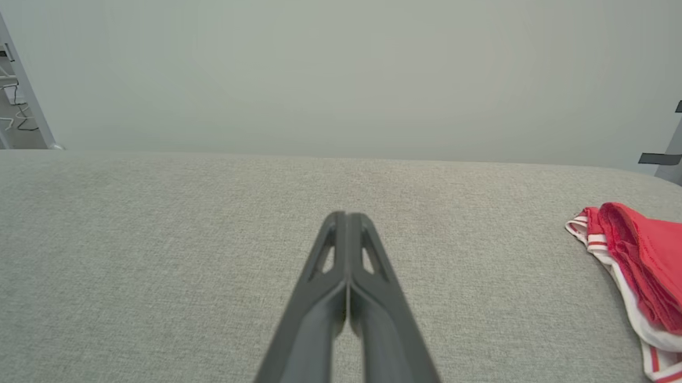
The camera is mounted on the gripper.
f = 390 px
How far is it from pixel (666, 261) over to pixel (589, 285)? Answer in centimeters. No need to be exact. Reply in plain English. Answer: The distance from pixel (666, 261) to pixel (589, 285) is 5 cm.
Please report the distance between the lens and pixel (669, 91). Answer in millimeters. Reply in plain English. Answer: Measured from the camera, pixel (669, 91) is 585 mm away.
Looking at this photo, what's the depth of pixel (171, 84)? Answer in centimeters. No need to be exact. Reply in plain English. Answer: The range from the camera to pixel (171, 84) is 70 cm.
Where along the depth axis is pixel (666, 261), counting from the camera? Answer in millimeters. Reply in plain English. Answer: In this image, the depth of pixel (666, 261) is roughly 266 mm.
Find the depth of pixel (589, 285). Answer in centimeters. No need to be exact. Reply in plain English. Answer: Measured from the camera, pixel (589, 285) is 29 cm away.
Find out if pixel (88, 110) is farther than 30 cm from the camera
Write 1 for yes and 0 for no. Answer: 1
